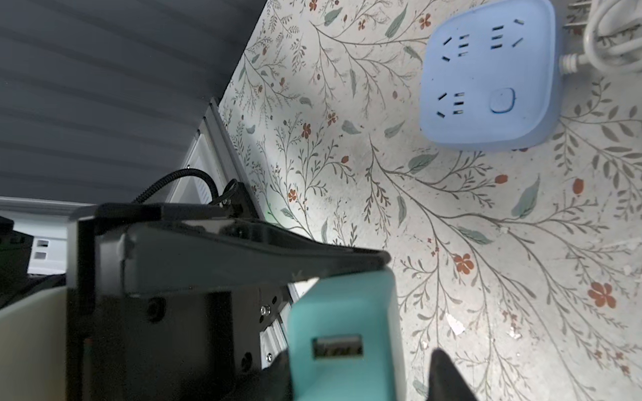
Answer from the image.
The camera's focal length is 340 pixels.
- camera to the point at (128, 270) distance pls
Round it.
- 11 cm
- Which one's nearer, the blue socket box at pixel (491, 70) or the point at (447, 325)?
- the blue socket box at pixel (491, 70)
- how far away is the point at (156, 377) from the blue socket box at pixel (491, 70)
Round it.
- 24 cm
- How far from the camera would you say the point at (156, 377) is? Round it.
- 12 cm
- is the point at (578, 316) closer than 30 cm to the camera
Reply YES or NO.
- YES
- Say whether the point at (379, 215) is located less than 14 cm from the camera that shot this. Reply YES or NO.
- NO
